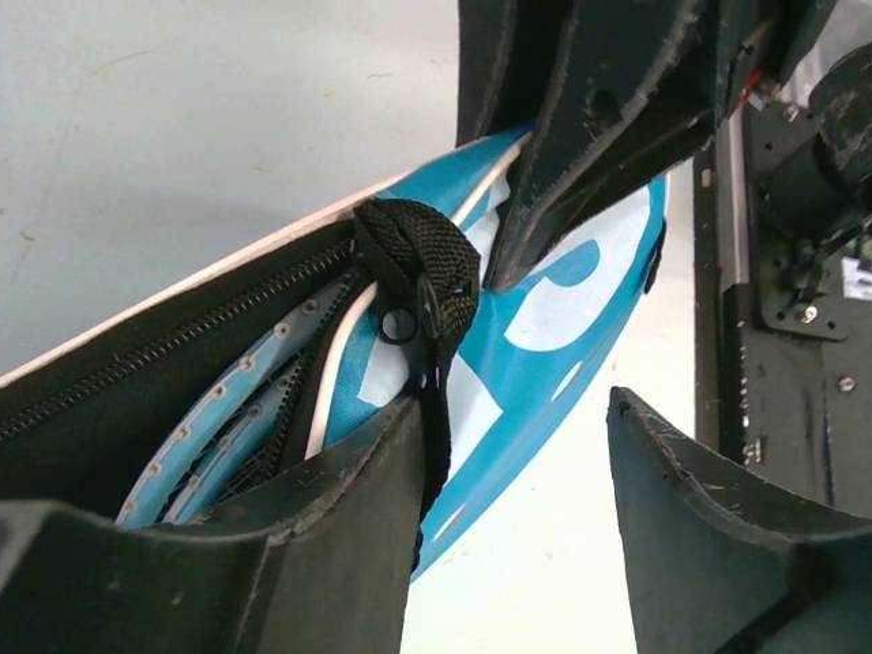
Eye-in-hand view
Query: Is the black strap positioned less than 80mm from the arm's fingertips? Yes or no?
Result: Yes.
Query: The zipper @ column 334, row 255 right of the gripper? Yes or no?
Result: No.
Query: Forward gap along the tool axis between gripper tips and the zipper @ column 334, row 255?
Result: 11mm.
